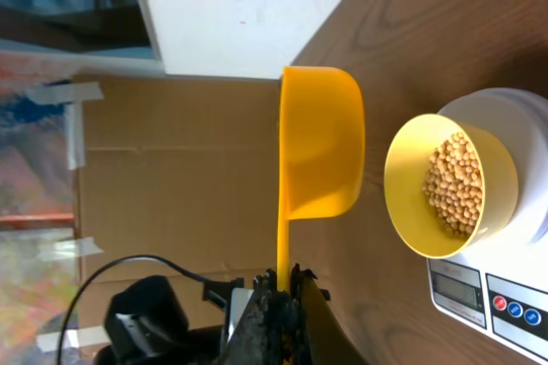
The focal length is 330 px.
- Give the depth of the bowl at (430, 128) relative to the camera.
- Close to 28.4cm.
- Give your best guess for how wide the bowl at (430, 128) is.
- roughly 11.4cm
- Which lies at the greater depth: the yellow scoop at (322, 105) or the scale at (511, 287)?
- The scale, I'd say.
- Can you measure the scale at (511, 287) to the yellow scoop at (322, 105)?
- Close to 26.2cm.
